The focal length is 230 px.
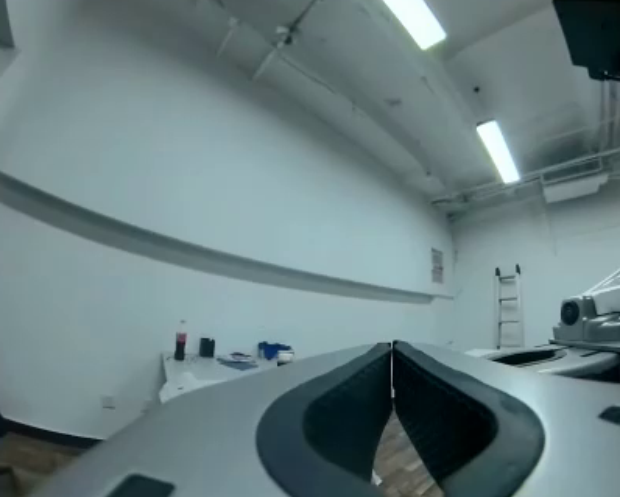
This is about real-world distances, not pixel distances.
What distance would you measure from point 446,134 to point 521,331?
3226 mm

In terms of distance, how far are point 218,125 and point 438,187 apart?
315.6 centimetres

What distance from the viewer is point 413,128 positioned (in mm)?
2543

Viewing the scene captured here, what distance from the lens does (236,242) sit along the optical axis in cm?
186.8

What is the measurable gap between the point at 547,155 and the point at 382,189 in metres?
2.710

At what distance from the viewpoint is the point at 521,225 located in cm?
290.6

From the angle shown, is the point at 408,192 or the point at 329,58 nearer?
the point at 329,58

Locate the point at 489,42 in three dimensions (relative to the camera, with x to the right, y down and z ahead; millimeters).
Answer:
(1545, -1970, 1288)

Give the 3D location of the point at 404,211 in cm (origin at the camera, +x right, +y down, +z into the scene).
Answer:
(134.3, -53.9, 318.0)

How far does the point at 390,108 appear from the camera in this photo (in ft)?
7.708

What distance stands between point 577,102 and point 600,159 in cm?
95.0

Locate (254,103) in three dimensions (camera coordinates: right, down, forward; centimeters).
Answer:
(-59.0, -134.1, 206.9)

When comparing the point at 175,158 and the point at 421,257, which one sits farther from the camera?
the point at 421,257

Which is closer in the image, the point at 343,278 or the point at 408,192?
the point at 343,278

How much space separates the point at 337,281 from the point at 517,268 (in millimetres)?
2945

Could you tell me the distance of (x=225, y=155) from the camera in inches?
74.59

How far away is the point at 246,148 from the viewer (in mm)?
2005

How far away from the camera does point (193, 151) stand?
1.752m

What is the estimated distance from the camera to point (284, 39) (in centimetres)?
143.1

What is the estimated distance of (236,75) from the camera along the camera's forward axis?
1975mm

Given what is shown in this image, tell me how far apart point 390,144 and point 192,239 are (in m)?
2.413
